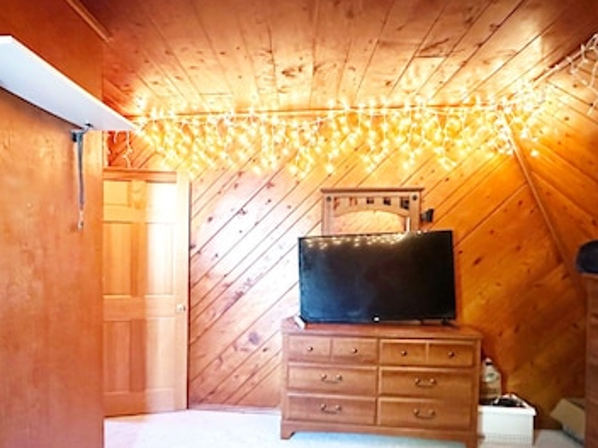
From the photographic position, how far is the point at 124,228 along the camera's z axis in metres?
3.28

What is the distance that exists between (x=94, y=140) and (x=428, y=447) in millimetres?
2918

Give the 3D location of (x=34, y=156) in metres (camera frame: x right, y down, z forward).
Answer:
(-0.99, -0.25, 1.47)

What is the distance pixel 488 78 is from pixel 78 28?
2.46 m

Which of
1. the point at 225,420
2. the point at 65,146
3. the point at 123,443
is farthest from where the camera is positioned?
the point at 225,420

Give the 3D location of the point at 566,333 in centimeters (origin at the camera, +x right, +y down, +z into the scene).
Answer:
(200, 87, 356)

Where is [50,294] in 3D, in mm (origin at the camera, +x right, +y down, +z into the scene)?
(-992, 279, 1516)

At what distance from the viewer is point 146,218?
3.36m

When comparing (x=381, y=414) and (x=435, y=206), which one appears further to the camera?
(x=435, y=206)

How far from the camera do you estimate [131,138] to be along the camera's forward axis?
11.5 feet

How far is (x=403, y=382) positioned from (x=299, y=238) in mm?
1293

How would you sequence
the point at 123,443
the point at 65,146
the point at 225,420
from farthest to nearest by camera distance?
the point at 225,420 > the point at 123,443 > the point at 65,146

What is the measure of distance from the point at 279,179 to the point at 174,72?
1.26 meters

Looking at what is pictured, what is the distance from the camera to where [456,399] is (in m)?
2.99

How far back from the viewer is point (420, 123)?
3.59m

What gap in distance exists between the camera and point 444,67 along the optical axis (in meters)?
2.78

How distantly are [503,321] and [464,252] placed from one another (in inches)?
24.7

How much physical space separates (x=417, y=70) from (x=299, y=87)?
0.73 meters

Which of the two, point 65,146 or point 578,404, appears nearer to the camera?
point 65,146

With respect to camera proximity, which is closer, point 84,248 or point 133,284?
point 84,248

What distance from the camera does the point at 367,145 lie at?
3606mm

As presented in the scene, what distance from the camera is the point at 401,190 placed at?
3586 mm

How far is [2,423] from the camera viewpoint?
3.98 feet
